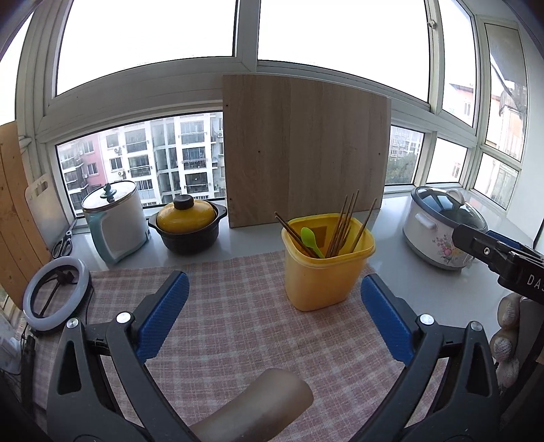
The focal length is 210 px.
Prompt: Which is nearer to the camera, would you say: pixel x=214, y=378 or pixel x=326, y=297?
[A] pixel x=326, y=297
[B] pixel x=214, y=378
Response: B

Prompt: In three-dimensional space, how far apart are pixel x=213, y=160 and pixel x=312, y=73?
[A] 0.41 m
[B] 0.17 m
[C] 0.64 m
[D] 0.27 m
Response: A

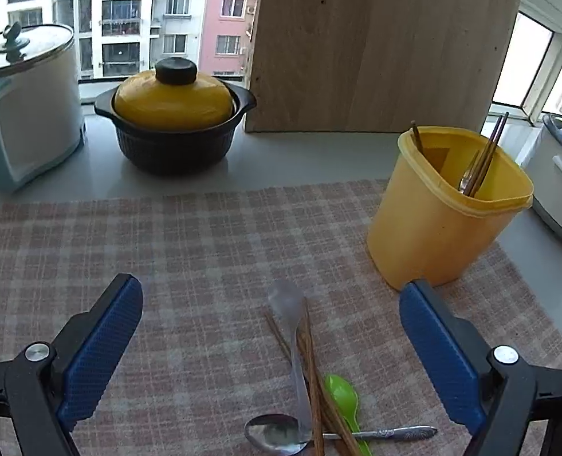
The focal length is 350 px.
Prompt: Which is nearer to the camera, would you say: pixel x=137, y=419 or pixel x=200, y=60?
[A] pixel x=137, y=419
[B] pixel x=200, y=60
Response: A

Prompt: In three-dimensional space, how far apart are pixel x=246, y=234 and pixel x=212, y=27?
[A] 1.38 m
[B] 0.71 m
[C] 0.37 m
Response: C

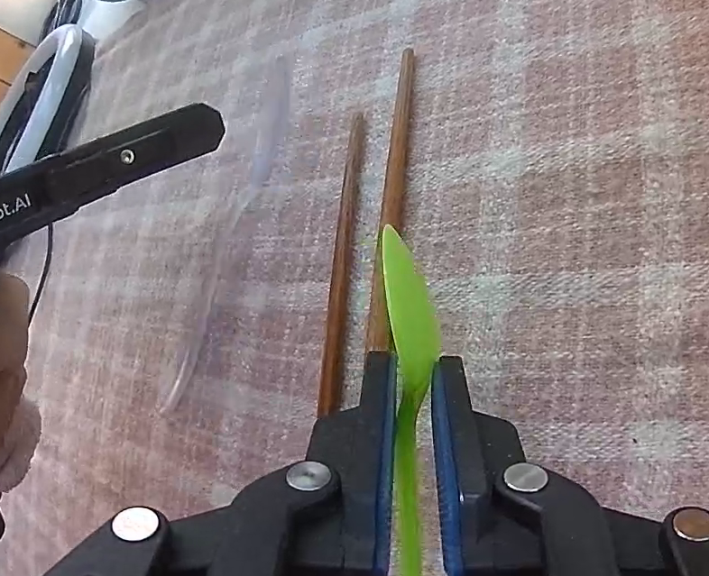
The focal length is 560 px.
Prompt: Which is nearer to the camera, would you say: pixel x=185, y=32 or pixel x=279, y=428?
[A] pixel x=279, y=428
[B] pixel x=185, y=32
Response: A

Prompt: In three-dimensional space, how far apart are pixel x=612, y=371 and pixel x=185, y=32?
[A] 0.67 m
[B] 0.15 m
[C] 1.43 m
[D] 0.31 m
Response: D

